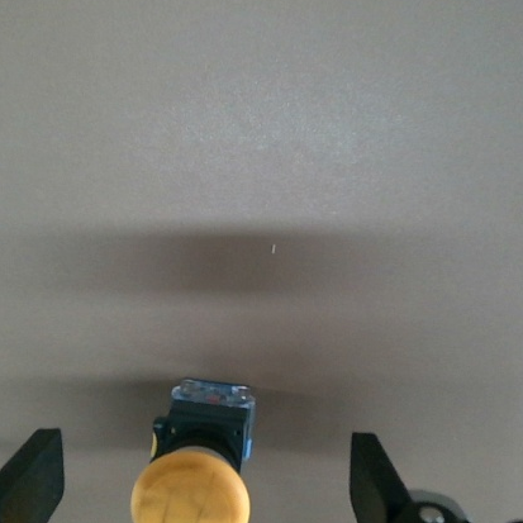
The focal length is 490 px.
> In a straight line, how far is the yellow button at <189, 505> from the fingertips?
Around 0.8 inches.
